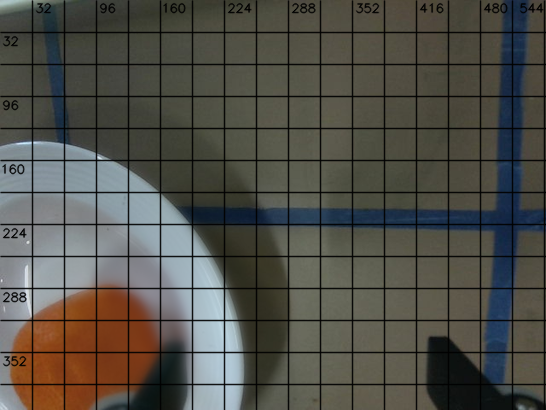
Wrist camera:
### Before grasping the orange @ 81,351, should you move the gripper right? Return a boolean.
False

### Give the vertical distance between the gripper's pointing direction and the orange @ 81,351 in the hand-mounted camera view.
Down 0.6 in

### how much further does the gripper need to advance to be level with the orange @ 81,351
Approximately 1.1 in

